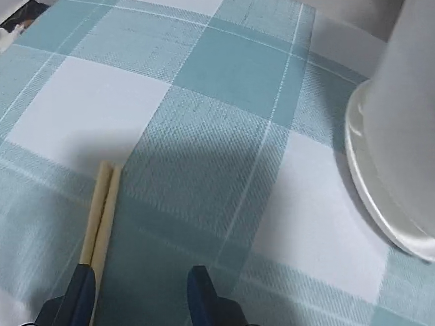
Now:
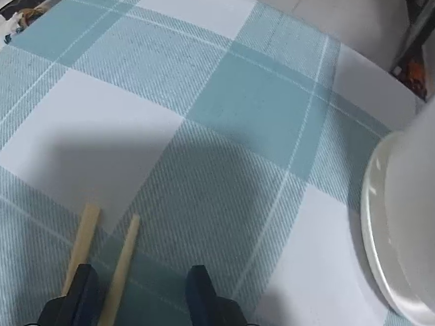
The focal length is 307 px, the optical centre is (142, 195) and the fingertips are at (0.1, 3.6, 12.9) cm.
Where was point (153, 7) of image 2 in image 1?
out of view
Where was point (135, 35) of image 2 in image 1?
[124, 23]
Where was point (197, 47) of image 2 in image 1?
[180, 26]
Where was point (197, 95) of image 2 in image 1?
[182, 65]
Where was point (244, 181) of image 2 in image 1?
[229, 133]
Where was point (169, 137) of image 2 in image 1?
[158, 102]
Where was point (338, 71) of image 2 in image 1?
[314, 33]
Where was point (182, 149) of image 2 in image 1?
[171, 110]
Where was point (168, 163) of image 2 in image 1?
[159, 123]
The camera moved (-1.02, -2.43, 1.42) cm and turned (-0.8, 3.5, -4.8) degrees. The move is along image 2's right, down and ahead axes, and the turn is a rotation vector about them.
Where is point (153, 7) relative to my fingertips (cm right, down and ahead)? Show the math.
Same point in image 1: out of view, so can't triangulate
Depth ≈ 18.7 cm
Right of the camera ≈ 0.8 cm
Down from the camera ≈ -13.2 cm
Offset = (right, down, depth) - fingertips = (0.8, -13.2, 18.7) - (0.1, 3.6, 12.9) = (0.7, -16.8, 5.8) cm
Would closing now pinch that exact spot? no
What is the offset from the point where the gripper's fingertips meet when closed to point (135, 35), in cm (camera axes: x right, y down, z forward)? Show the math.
Same point in image 1: (124, 23)
Lens distortion: too large to triangulate
Depth ≈ 17.6 cm
Right of the camera ≈ -0.5 cm
Down from the camera ≈ -10.2 cm
Offset = (right, down, depth) - fingertips = (-0.5, -10.2, 17.6) - (0.1, 3.6, 12.9) = (-0.6, -13.8, 4.7) cm
Would closing now pinch that exact spot? no
